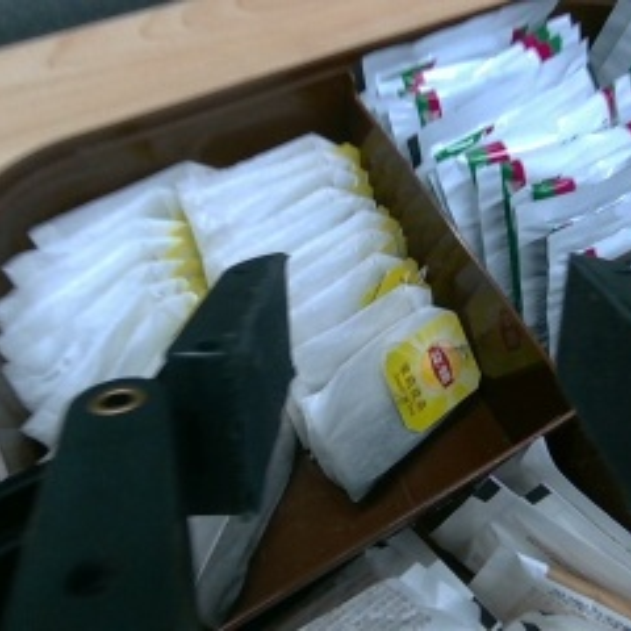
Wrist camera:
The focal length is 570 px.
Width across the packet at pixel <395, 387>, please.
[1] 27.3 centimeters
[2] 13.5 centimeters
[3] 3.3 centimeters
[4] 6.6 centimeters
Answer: [3]
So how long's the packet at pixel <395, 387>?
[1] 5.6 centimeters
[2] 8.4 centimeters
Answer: [1]
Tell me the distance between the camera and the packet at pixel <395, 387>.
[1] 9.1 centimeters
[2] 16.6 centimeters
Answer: [2]
